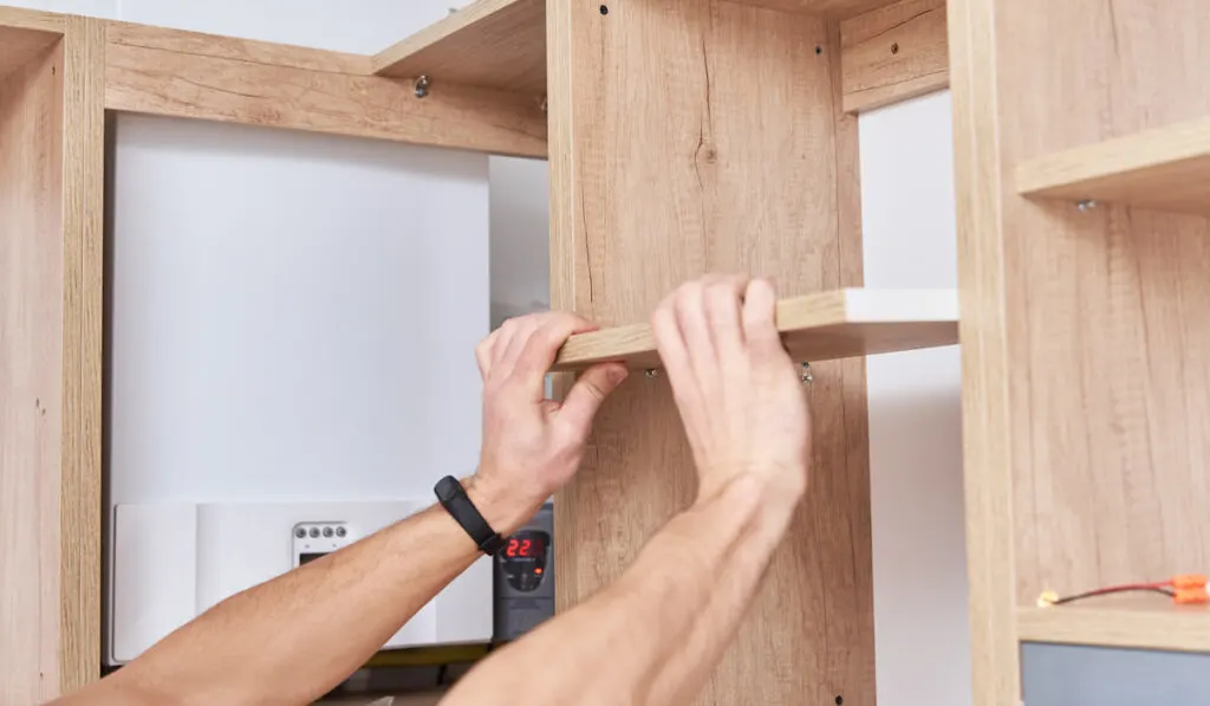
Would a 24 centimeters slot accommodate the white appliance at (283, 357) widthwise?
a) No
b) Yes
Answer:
a)
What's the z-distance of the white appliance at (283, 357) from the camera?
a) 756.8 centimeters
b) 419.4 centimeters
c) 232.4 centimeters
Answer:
c)
